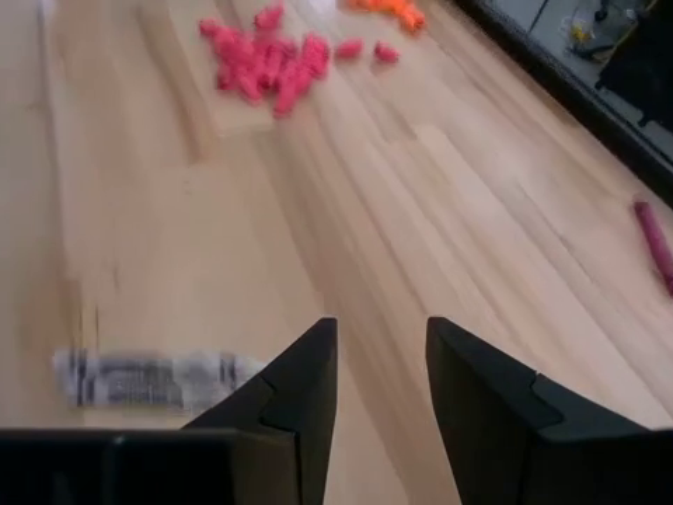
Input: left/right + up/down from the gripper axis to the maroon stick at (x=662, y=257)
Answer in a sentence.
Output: It's 0.193 m right and 0.047 m down in the gripper's frame.
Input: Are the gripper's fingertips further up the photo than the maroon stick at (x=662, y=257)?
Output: No.
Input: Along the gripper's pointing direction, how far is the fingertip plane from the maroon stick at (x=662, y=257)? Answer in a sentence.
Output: That'd be 0.175 m.
